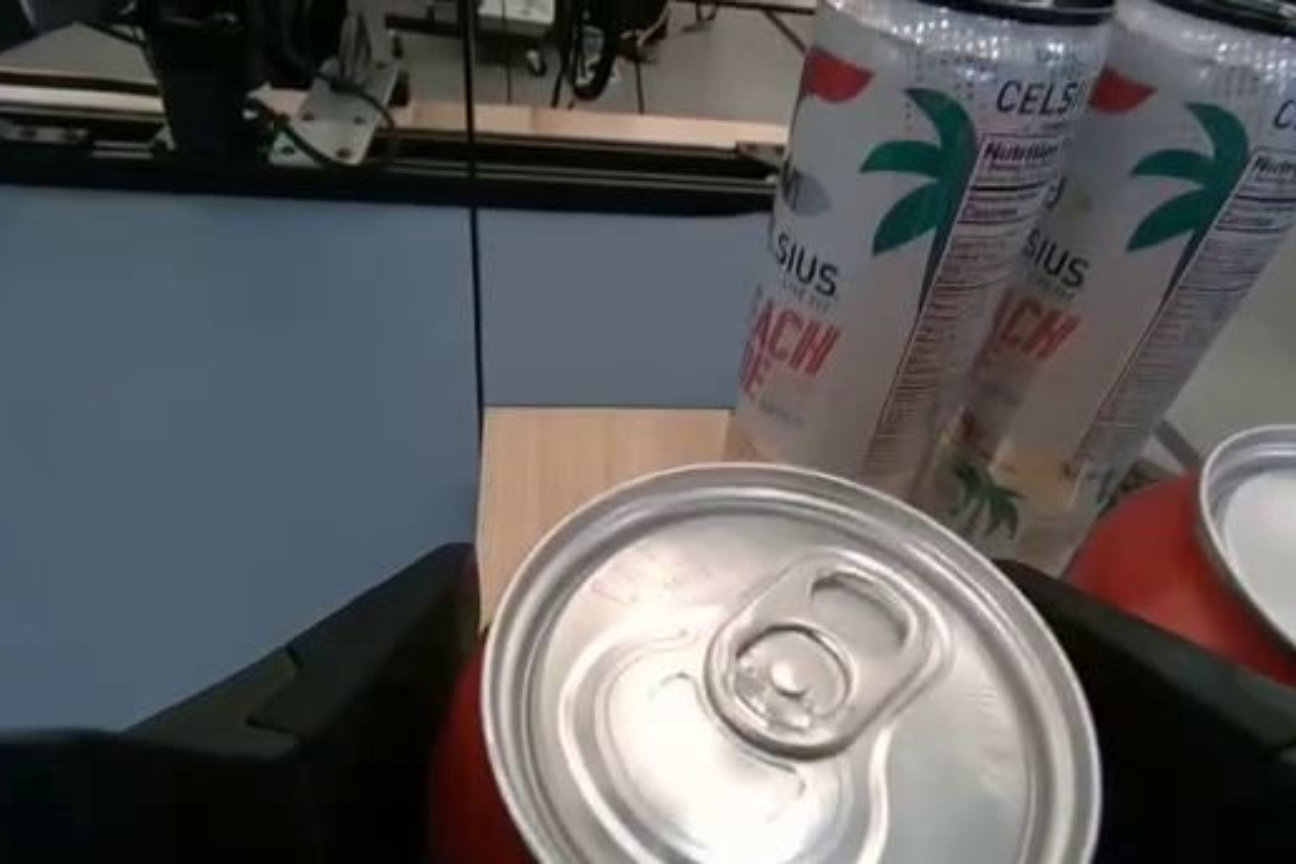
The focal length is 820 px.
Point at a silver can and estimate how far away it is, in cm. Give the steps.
Position in the image: (787, 719)
Edges: (483, 684), (1076, 684)
Apparent size = 1076 − 483 = 593 px
Actual size ≈ 5.4 cm
Distance from the camera = focal length × actual size / apparent size = 820 × 5.4 / 593 = 7.5 cm
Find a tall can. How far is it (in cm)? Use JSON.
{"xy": [943, 84], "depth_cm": 14.6}
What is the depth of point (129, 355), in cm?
35.7
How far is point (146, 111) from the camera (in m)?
0.49
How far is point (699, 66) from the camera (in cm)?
326.3
